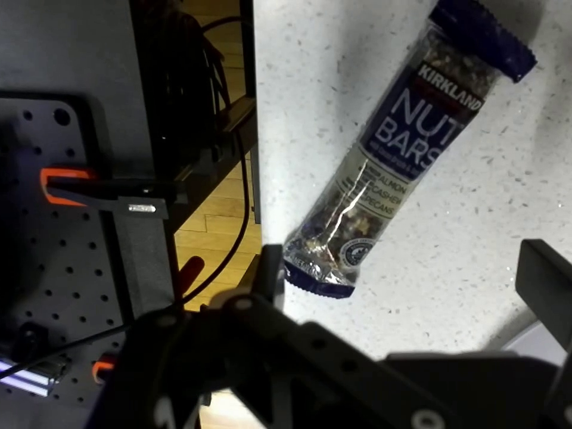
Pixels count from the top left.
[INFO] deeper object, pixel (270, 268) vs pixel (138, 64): pixel (138, 64)
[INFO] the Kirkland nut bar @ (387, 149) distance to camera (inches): 7.6
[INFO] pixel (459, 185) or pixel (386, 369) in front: pixel (386, 369)
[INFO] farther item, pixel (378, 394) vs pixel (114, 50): pixel (114, 50)
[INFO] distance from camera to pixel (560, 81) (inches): 7.2
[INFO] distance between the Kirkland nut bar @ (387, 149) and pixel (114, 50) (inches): 8.5
